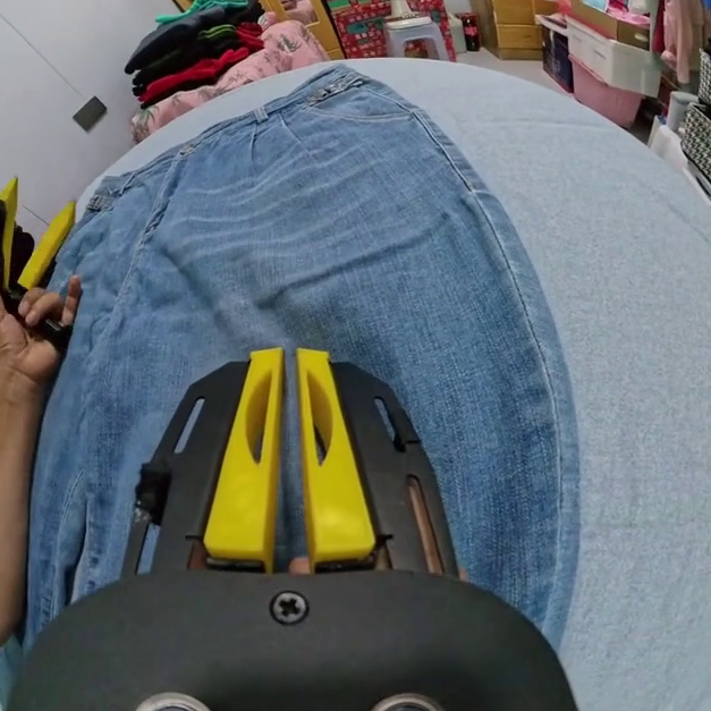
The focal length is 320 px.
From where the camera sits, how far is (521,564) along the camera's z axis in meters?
0.10

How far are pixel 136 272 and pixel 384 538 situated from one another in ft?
0.97

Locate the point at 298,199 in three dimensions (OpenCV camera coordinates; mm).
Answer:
(-39, -118, 219)

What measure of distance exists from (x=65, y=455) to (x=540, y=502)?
0.34 metres

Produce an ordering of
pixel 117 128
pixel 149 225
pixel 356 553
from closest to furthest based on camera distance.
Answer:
pixel 356 553
pixel 149 225
pixel 117 128

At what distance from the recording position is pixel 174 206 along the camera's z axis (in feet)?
0.86

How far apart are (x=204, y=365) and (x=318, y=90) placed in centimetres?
35.0

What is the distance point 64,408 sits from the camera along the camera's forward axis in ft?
0.69

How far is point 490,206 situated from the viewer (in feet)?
0.55

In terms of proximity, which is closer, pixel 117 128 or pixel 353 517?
pixel 353 517

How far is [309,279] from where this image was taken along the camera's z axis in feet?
0.59

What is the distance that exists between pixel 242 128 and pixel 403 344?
1.155ft

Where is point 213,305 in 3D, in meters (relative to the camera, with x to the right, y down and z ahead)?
(-0.093, -0.034, 0.193)

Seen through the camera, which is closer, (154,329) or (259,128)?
(154,329)

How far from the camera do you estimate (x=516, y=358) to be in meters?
0.14

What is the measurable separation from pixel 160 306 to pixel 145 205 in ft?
0.65

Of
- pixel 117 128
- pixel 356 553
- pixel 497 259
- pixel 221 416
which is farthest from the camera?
pixel 117 128

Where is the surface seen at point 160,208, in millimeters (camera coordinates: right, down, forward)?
(-204, -165, 277)

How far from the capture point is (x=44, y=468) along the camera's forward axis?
0.19m

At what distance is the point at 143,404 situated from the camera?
17.0 centimetres

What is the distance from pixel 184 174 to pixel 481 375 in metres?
0.37

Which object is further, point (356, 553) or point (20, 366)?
point (20, 366)

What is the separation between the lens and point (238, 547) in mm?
55
